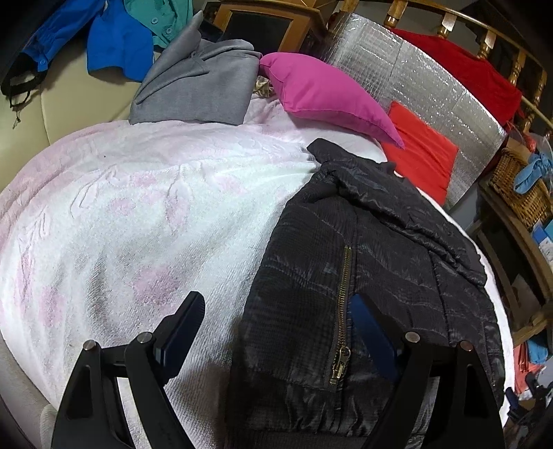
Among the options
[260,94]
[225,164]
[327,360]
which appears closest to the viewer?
[327,360]

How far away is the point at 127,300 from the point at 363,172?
362 millimetres

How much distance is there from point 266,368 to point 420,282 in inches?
9.25

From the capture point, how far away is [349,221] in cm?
24.7

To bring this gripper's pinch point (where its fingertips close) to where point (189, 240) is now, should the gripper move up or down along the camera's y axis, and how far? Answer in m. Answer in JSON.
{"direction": "up", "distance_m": 0.031}

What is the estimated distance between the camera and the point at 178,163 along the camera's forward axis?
24.9 cm

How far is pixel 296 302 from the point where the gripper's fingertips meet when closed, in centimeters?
2.6

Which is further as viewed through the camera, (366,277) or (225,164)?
(225,164)

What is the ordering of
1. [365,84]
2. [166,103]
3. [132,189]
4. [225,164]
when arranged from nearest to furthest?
[132,189] < [225,164] < [166,103] < [365,84]

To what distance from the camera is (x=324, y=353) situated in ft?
0.425

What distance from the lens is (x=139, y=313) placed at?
12.1 centimetres

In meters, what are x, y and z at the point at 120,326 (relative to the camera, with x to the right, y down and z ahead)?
(-0.109, 0.063, 0.109)

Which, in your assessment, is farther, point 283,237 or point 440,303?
point 440,303

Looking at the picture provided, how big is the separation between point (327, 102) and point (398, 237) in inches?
11.88

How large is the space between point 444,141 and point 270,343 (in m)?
1.099

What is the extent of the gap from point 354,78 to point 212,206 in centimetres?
95.5

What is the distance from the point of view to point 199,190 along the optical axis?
0.223 meters

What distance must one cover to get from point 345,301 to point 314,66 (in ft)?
1.629

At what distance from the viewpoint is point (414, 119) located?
0.691 metres

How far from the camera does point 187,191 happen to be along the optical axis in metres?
0.216

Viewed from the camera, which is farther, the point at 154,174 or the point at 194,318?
the point at 154,174

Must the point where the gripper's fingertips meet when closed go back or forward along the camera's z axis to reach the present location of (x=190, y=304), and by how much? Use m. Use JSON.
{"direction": "back", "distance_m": 0.036}

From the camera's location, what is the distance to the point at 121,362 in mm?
55

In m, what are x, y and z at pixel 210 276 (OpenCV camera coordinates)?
(-0.052, 0.031, 0.159)

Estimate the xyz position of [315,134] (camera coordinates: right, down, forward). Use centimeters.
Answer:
(9.7, -25.5, 47.6)

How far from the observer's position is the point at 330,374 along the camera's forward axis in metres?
0.120

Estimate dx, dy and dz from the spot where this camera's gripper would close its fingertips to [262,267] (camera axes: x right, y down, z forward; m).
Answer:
(-0.010, -0.011, 0.030)
